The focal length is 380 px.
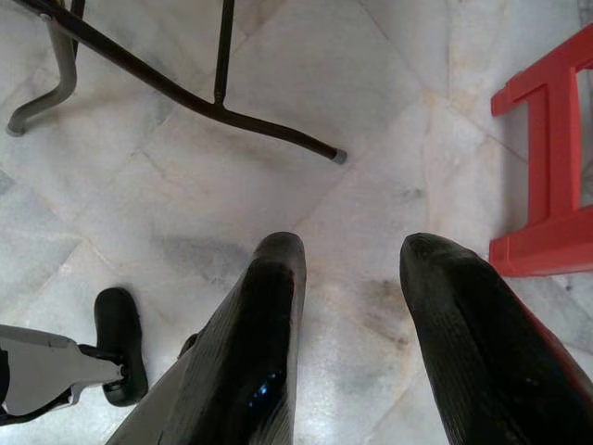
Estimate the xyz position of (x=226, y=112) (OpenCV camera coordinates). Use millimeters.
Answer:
(-104, -158, 552)

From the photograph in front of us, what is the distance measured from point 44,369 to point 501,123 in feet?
2.646

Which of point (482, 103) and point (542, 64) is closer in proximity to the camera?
point (542, 64)

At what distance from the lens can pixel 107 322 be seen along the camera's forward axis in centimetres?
61.9

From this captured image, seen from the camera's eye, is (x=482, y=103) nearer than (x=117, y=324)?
No

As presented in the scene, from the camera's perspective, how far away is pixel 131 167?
0.698 metres

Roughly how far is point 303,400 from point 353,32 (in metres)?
0.697

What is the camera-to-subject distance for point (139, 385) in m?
0.616

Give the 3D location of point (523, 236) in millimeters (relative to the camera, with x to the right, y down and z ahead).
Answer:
(350, 26, 572)

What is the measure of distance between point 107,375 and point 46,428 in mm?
203

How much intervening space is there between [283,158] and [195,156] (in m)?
0.163

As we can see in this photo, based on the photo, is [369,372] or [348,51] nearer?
[369,372]

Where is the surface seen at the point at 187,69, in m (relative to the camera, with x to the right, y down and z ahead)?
(-0.214, -0.293, 0.728)

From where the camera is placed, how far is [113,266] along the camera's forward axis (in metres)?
0.667

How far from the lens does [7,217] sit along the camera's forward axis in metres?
0.691

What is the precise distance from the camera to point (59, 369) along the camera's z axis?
436 mm

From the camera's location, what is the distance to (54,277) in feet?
2.192

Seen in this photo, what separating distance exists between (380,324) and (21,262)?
0.653 m

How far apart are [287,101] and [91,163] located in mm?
390

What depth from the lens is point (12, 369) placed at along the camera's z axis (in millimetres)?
376

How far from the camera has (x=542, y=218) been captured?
54.8cm
